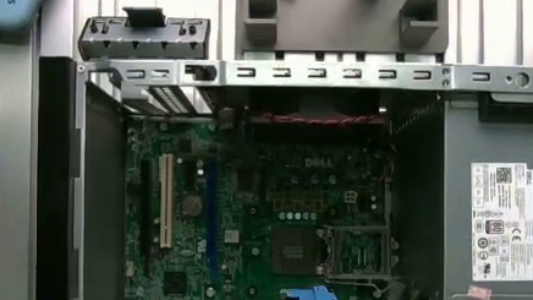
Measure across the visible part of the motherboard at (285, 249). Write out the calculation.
Actual span ≈ 24.6 cm
Endpoints: (126, 247), (394, 252)
Apparent span = √((394 - 126)² + (252 - 247)²) = 268 px
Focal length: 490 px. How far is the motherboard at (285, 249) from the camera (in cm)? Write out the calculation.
Distance = focal length · actual span / apparent span = 490 · 24.6 / 268 = 45.0 cm
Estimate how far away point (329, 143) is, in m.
0.455
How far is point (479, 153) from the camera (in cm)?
31.7
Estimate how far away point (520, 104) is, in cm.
30.6
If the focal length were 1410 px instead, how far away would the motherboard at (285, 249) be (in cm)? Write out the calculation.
Distance = focal length · actual span / apparent span = 1410 · 24.6 / 268 = 129.4 cm
